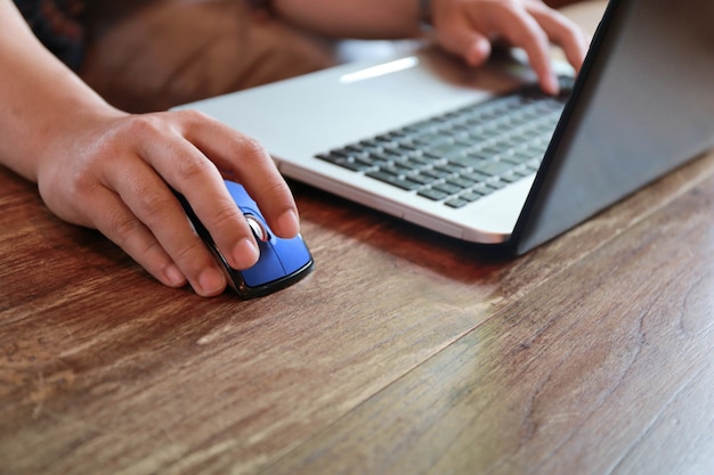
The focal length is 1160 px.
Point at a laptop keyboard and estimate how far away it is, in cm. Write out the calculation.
Position in the image: (462, 148)
Edges: (318, 157), (556, 123)
Size in the image = sqrt((556 - 318)^2 + (157 - 123)^2) = 240 px
Actual size: about 18.6 cm
Distance from the camera = focal length * actual size / size in the image = 1160 * 18.6 / 240 = 89.9 cm
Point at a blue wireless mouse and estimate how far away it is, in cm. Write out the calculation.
Position in the image: (270, 246)
Edges: (177, 194), (293, 283)
Size in the image = sqrt((293 - 177)^2 + (283 - 194)^2) = 146 px
Actual size: about 9.4 cm
Distance from the camera = focal length * actual size / size in the image = 1160 * 9.4 / 146 = 74.7 cm
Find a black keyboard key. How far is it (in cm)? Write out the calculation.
Position in the image: (395, 180)
Edges: (367, 173), (419, 187)
Size in the image = sqrt((419 - 367)^2 + (187 - 173)^2) = 54 px
Actual size: about 3.8 cm
Distance from the camera = focal length * actual size / size in the image = 1160 * 3.8 / 54 = 81.6 cm
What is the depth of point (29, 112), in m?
0.824
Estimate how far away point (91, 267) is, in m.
0.754
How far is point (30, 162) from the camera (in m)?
0.819
